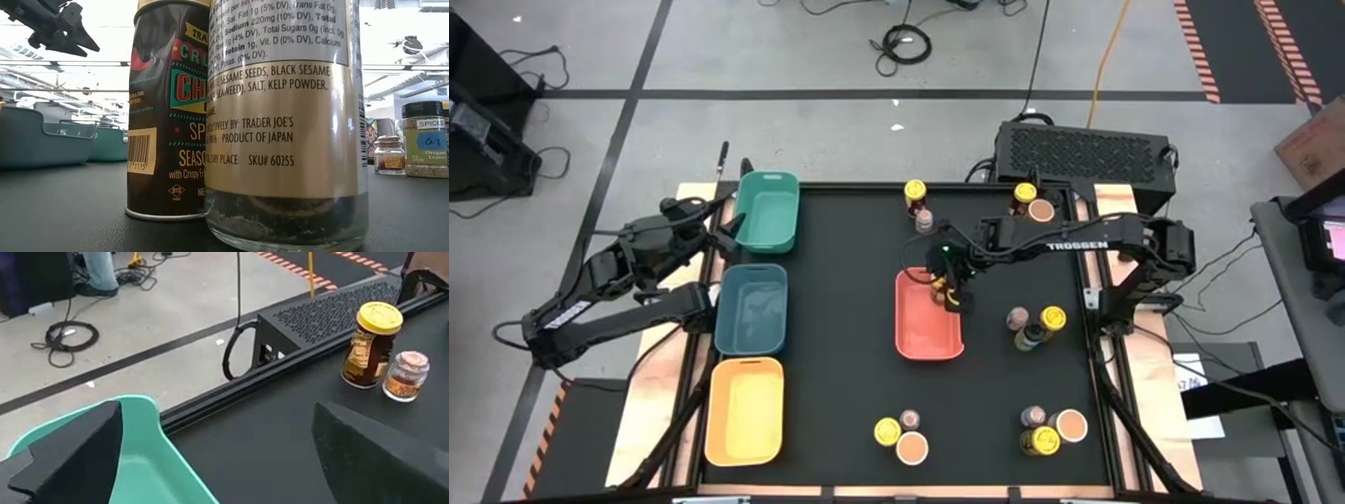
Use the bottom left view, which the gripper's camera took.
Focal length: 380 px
Only counting the approach direction, the green tray at (154, 492) is forward of the fingertip plane by 21.5 cm.
Compared with the jaws, the green tray at (154, 492) is off to the left.
To aim directly at the green tray at (154, 492), the end effector must shift, in its own camera frame, down.
